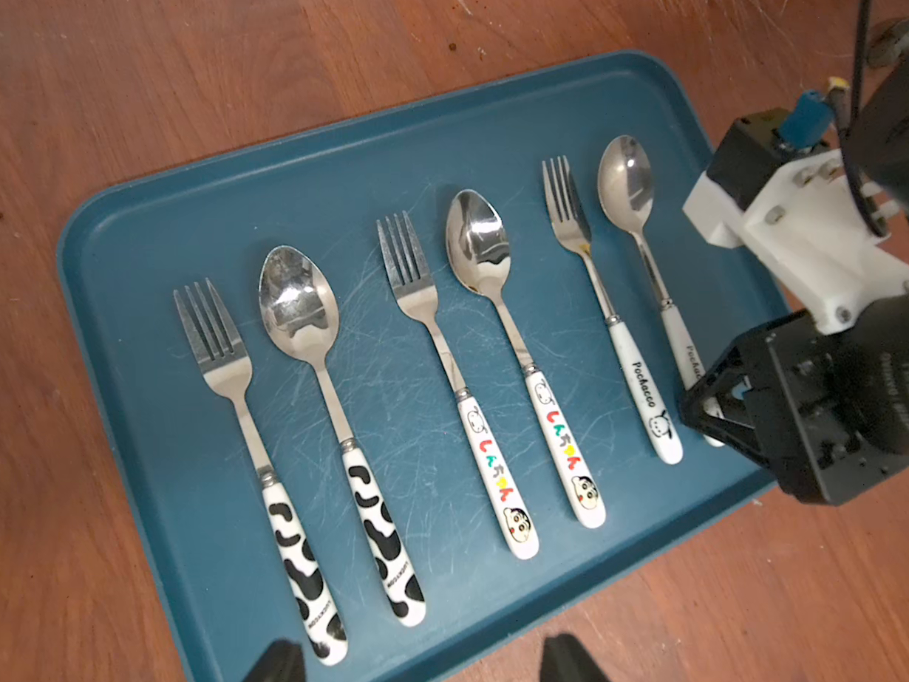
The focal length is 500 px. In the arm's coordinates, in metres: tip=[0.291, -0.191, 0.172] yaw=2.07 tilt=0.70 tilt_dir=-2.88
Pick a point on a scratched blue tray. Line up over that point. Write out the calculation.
Scratched blue tray: pixel (159, 237)
Spot straight below the gripper: (371, 542)
Offset right in the image ≈ -0.111 m
Offset up in the image ≈ 0.141 m
Image right, in the arm's axes = (cos(yaw), sin(yaw)) = (cos(2.07), sin(2.07)) = (-0.479, 0.878)
Image up, in the arm's axes = (-sin(yaw), cos(yaw)) = (-0.878, -0.479)
Move = offset right · image right + offset up · image up = -0.111 · (-0.479, 0.878) + 0.141 · (-0.878, -0.479) = (-0.071, -0.165) m
Target = tip + move = (0.291, -0.191) + (-0.071, -0.165) = (0.220, -0.356) m
Distance to move = √((-0.071)² + (-0.165)²) = 0.180 m
Lined up before the move (within 0.02 m)? 0.180 ≥ 0.02, so no
